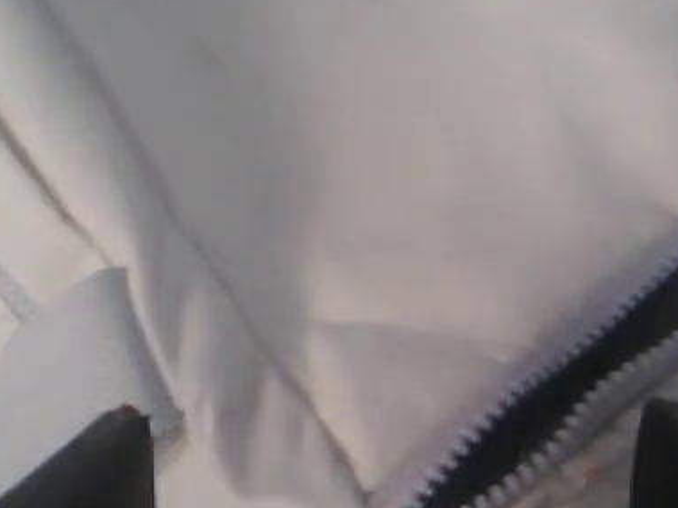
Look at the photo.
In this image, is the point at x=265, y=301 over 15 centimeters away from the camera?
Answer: Yes
